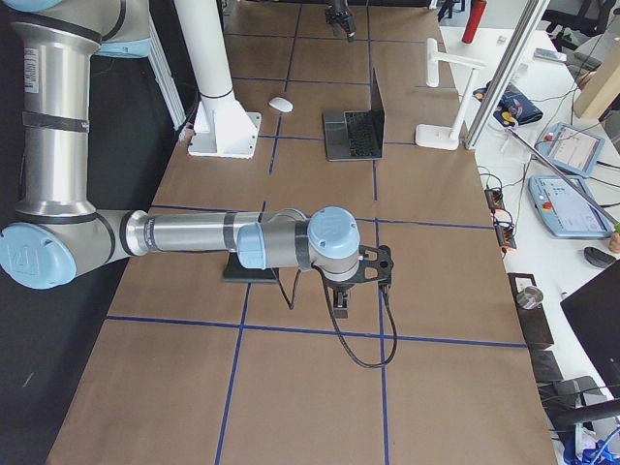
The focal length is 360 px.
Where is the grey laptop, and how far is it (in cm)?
(359, 134), 149.5 cm
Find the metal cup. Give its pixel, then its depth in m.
(531, 296), 1.092 m
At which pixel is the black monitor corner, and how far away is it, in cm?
(593, 310), 89.9 cm
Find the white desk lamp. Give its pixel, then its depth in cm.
(426, 137), 145.4 cm
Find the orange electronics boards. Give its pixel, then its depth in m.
(505, 232), 1.288 m
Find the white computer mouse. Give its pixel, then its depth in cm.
(283, 105), 157.0 cm
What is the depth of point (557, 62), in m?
1.999
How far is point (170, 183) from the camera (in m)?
1.337
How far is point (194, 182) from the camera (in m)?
1.342
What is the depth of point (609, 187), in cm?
146.7
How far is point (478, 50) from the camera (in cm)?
207.5
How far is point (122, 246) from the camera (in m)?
0.712
